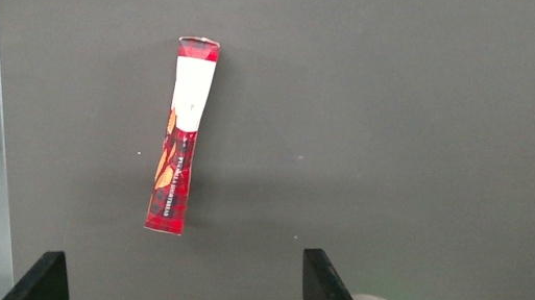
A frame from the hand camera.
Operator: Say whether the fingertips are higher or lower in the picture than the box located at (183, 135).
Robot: lower
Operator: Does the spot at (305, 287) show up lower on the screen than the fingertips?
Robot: yes
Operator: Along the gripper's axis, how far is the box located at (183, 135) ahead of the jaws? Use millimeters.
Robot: 254 mm
